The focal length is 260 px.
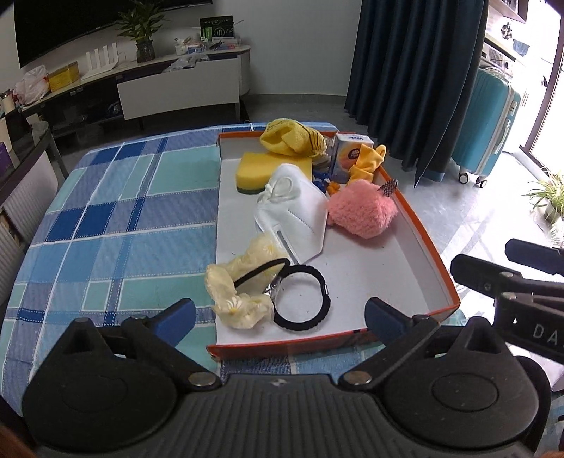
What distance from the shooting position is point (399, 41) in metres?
0.927

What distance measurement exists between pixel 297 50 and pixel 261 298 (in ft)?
5.645

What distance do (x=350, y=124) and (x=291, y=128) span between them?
134.0 cm

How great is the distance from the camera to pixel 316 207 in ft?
0.973

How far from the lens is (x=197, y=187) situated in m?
0.371

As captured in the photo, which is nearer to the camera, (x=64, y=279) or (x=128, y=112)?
(x=64, y=279)

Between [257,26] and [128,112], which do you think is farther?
[257,26]

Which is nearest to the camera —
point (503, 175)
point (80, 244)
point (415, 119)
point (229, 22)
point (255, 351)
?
point (255, 351)

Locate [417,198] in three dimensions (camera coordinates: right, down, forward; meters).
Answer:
(0.595, -0.182, 1.026)

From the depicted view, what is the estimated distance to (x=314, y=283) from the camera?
0.270m

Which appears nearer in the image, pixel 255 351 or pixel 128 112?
pixel 255 351

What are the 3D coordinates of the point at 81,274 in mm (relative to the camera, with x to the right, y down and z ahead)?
(-250, 43, 257)

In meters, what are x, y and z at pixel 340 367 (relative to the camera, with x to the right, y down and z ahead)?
(0.053, 0.113, 0.211)

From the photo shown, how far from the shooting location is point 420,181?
111.9 centimetres

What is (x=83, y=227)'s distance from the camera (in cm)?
31.1

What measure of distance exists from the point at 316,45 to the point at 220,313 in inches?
69.96

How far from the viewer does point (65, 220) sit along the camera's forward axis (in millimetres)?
316

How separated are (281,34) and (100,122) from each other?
1213 mm

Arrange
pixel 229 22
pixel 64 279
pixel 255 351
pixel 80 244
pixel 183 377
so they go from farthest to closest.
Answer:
pixel 229 22 > pixel 80 244 > pixel 64 279 > pixel 255 351 > pixel 183 377

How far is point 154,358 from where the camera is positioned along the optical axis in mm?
67

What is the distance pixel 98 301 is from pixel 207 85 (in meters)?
1.168

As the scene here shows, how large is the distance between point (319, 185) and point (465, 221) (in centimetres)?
96.6

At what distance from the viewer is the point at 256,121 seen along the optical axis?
1.435 metres
